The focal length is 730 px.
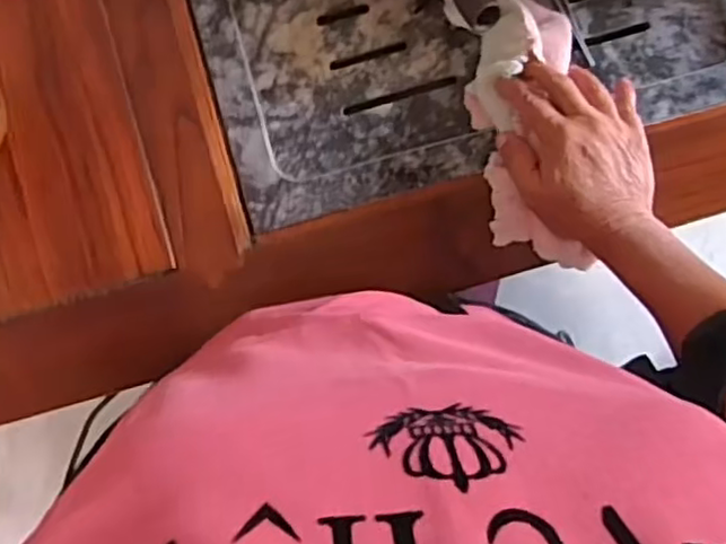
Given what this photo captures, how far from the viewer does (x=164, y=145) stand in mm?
508

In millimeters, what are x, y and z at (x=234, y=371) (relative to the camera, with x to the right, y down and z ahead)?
(-51, 37, 305)

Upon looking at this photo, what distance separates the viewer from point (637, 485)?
22.7 cm

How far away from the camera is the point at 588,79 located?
0.50 m

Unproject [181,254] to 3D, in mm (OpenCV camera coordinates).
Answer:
(-125, -16, 517)

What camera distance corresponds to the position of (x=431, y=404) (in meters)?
0.26

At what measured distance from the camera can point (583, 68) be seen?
52.6 centimetres

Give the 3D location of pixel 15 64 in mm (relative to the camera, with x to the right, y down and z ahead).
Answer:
(-242, -147, 502)

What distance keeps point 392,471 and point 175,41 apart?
378mm

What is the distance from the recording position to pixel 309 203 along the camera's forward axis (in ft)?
1.77

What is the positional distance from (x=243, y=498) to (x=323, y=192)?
1.123 ft

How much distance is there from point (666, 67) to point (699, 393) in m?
0.26

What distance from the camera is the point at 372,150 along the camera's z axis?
0.55 metres

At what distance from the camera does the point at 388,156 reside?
54.1cm

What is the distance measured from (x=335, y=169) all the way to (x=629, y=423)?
0.34m

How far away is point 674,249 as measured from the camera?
17.39 inches

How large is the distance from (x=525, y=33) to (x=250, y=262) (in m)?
0.25
